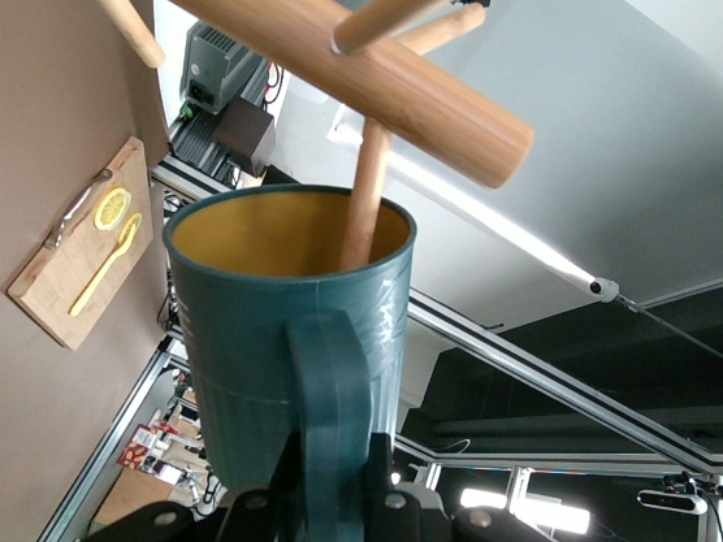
So how far away from us is the surface at x=160, y=321 in this picture?
=> approximately 5.3 feet
Depth reading at the surface at x=503, y=351?
=> approximately 2.9 feet
Which one is closer up, the surface at x=61, y=95 or the surface at x=617, y=165?
=> the surface at x=61, y=95
Estimate the distance between the camera and the surface at x=698, y=143.
=> approximately 8.6 feet
